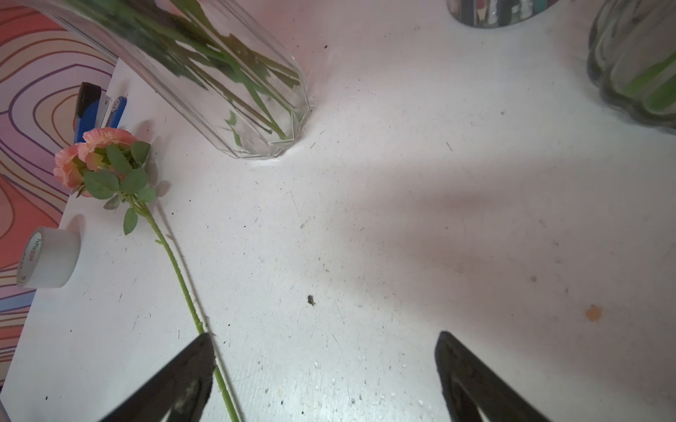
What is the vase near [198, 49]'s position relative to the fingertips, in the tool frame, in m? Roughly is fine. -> left by 0.10, up by 0.11 and forward by 0.14
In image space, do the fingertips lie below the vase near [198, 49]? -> yes
